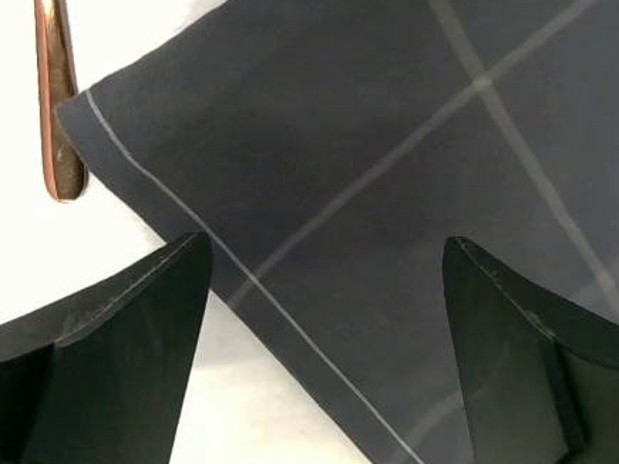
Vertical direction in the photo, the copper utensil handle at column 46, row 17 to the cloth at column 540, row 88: down.
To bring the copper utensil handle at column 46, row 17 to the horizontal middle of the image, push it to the right.
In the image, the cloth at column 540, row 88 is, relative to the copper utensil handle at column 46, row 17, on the right.
